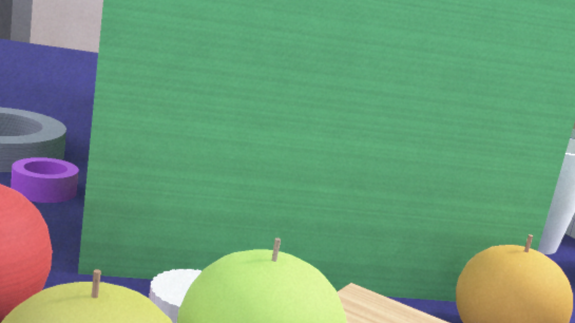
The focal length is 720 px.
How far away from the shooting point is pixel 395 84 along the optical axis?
42.9 centimetres

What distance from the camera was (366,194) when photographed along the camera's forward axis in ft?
1.465

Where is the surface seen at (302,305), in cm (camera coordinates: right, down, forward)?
(0.6, 5.9, 29.9)

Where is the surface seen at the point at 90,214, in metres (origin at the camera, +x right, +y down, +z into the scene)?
(-0.115, 0.031, 0.417)

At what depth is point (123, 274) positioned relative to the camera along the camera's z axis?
0.433m

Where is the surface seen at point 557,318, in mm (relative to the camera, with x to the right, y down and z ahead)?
(147, 85, 400)

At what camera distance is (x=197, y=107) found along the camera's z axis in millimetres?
410

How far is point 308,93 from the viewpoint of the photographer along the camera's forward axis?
420 mm

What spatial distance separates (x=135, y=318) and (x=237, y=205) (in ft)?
0.593

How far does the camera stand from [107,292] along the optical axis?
0.867 ft

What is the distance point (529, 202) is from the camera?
470 millimetres

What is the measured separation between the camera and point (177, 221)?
0.429m

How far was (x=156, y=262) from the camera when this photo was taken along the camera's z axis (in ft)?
1.424
